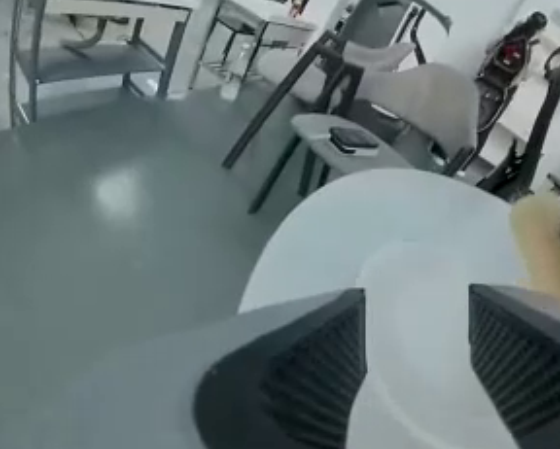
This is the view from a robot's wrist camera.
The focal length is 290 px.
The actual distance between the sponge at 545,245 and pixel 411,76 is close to 986 mm.
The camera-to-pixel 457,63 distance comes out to 2305 mm.
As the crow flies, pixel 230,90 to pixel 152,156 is 703 mm.
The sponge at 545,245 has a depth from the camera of 156 mm.
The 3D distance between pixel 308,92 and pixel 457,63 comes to 2393 mm.
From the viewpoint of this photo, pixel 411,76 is 914 mm away.
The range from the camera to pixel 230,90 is 1671 mm.
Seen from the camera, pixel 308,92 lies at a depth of 1019 mm.
